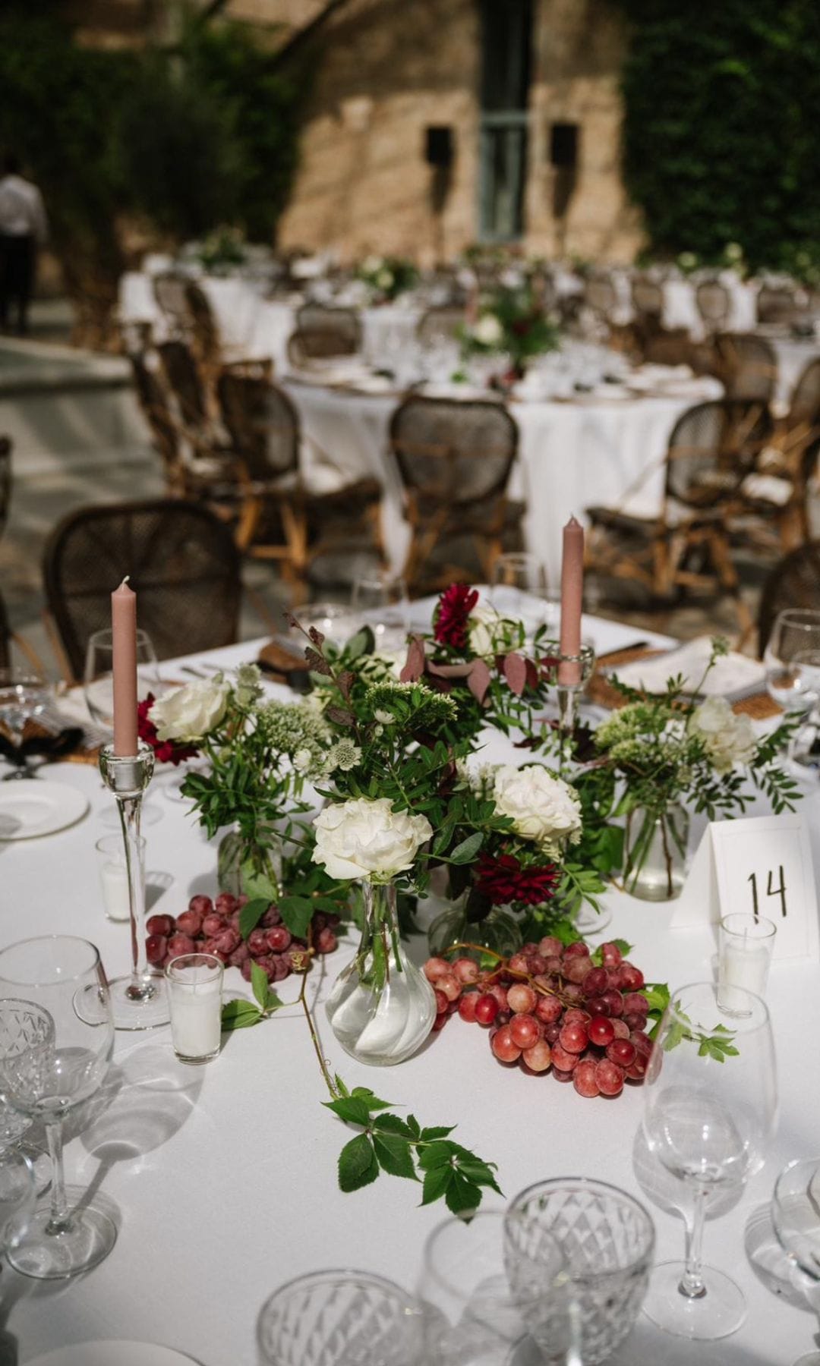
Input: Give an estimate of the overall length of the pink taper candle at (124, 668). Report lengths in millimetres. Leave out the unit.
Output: 111
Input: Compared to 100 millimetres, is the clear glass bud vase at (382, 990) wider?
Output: no
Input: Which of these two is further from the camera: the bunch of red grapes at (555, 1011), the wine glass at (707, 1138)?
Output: bunch of red grapes
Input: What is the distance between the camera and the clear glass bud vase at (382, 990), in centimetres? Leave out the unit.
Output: 125.7
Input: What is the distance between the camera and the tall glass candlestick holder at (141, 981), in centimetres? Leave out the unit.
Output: 134.3
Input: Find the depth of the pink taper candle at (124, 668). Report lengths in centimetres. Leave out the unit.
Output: 123.5
